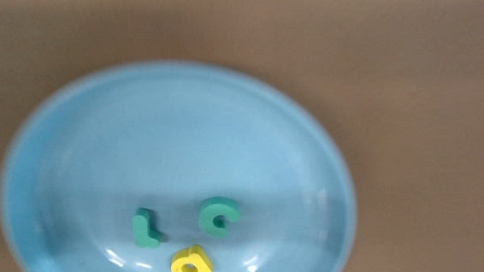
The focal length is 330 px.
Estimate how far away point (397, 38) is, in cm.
16.5
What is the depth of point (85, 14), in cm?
15.9
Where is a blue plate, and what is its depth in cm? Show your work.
Pixel: (51, 152)
Opposite edges: (0, 206), (355, 206)
Size in pixels = 355 - 0 = 355 px
Actual size ≈ 19.8 cm
Depth = focal length * actual size / size in pixels = 330 * 19.8 / 355 = 18.4 cm
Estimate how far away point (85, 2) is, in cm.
15.7
